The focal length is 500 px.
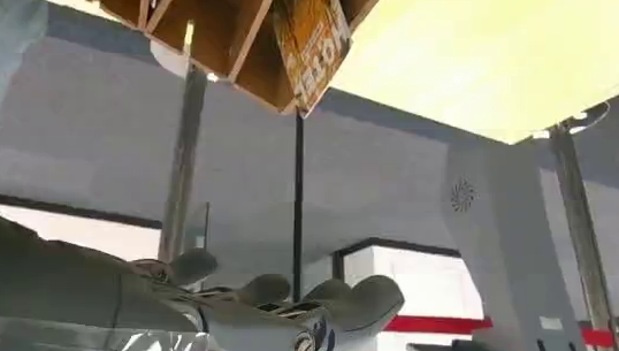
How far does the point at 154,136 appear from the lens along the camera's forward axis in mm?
2153

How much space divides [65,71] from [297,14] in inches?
69.26

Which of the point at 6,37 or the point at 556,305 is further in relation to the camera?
the point at 556,305

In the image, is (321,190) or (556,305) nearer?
(556,305)

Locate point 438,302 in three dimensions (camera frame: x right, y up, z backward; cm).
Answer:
(93.1, -92.0, -368.7)

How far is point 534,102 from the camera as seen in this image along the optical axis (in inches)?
19.35

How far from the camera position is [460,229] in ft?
4.659

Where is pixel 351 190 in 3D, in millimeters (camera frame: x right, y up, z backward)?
(219, -80, -2695)

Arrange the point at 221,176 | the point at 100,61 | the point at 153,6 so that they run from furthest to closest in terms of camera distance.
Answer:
the point at 221,176 > the point at 100,61 > the point at 153,6

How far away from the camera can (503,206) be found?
131.4cm

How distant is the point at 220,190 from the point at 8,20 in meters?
2.008

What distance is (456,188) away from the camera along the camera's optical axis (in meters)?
1.455

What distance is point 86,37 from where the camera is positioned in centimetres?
155.0

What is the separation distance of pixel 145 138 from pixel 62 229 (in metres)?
1.147

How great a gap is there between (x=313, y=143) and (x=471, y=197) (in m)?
0.954

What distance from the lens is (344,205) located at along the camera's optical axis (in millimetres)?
2911

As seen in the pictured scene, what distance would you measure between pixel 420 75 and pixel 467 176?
3.331ft

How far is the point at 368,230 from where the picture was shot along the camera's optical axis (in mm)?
3333

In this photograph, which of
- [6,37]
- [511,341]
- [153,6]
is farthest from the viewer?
[511,341]

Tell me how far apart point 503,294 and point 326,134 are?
107.9cm

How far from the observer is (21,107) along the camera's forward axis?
191.0 centimetres

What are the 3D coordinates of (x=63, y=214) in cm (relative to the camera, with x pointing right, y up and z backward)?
(-149.1, -23.8, -292.1)

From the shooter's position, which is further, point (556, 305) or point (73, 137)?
point (73, 137)
